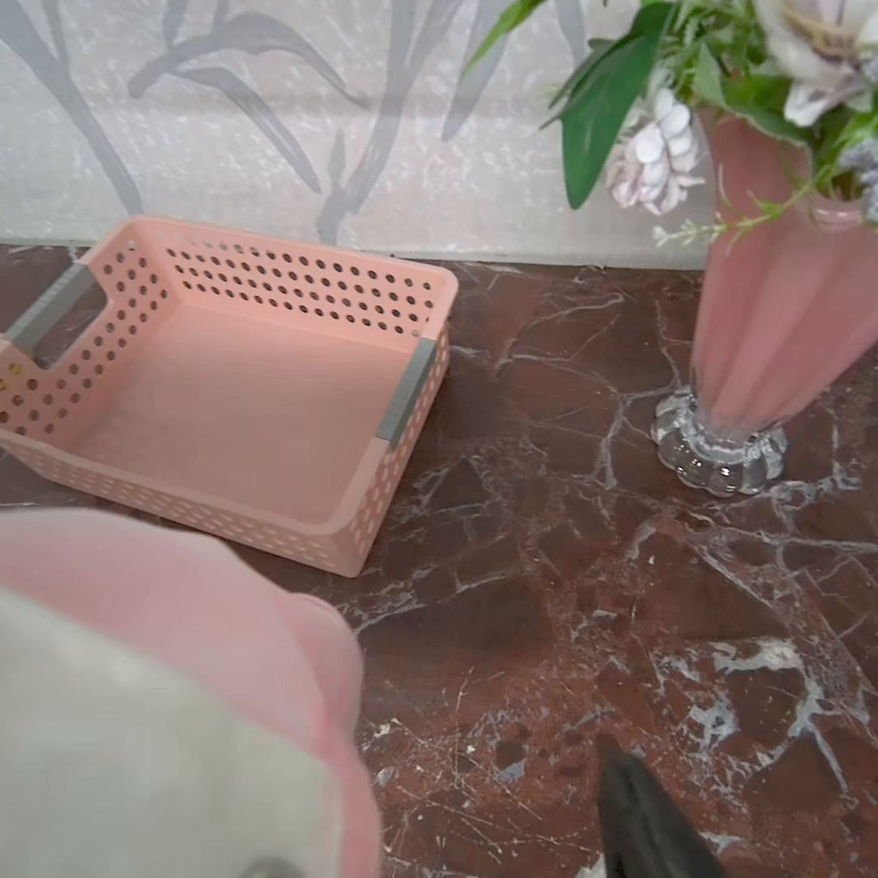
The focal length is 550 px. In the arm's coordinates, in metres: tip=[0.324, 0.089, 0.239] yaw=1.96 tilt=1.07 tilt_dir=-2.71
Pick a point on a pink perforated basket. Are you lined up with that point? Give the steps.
Pink perforated basket: at (235, 404)
Where the gripper would land if lowered vertically: (502, 837)
Error right in the picture ≈ -0.210 m
Error up in the picture ≈ 0.274 m
Picture right, in the arm's axes = (cos(yaw), sin(yaw)) = (cos(1.96), sin(1.96)) = (-0.379, 0.925)
Picture up, in the arm's axes = (-sin(yaw), cos(yaw)) = (-0.925, -0.379)
Move = error right · picture right + error up · picture up = -0.210 · (-0.379, 0.925) + 0.274 · (-0.925, -0.379) = (-0.174, -0.298) m
Goal = tip + move = (0.324, 0.089) + (-0.174, -0.298) = (0.150, -0.209) m
Length of the move = √((-0.174)² + (-0.298)²) = 0.345 m
Lined up (within 0.02 m)? 0.345 ≥ 0.02, so no
